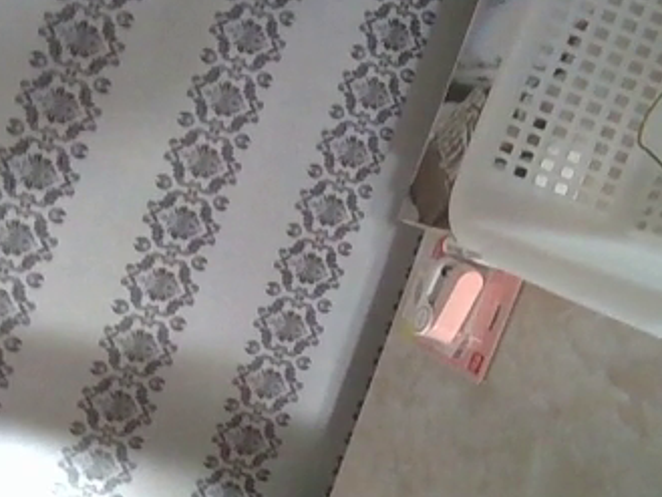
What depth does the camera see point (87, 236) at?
27.2in

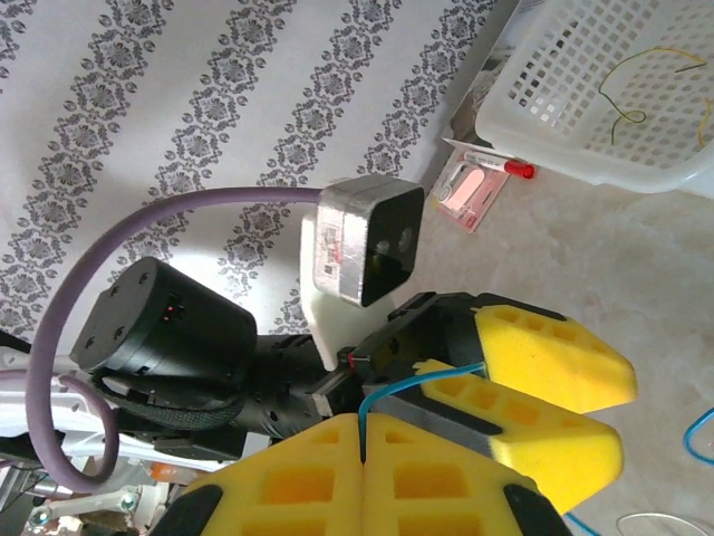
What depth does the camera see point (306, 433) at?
3.2in

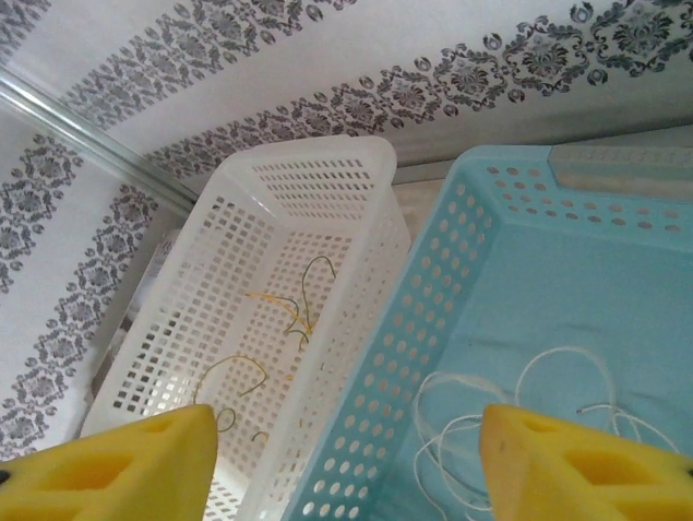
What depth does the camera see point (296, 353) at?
16.8in

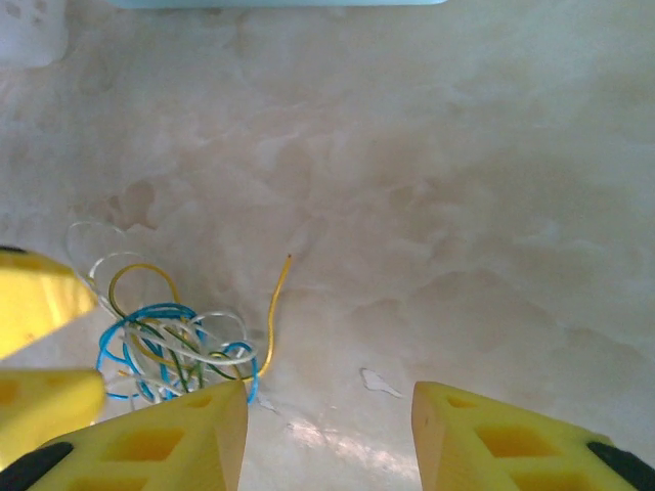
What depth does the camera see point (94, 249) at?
9.2in

